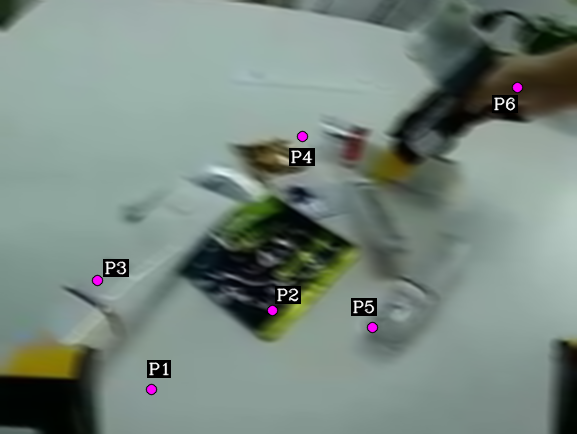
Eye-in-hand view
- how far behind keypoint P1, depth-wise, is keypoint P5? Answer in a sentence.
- Keypoint P5 is 5.4 centimetres farther back.
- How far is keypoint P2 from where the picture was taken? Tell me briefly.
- Somewhere near 27.0 centimetres.
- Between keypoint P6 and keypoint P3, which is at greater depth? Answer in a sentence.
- Keypoint P6 is further away.
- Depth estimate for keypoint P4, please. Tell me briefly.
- Around 47.0 centimetres.
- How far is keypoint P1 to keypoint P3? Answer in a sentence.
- It comes to 7.2 centimetres.
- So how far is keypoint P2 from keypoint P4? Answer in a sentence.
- It comes to 25.8 centimetres.
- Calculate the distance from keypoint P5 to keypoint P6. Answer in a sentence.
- My estimate is 23.8 centimetres.
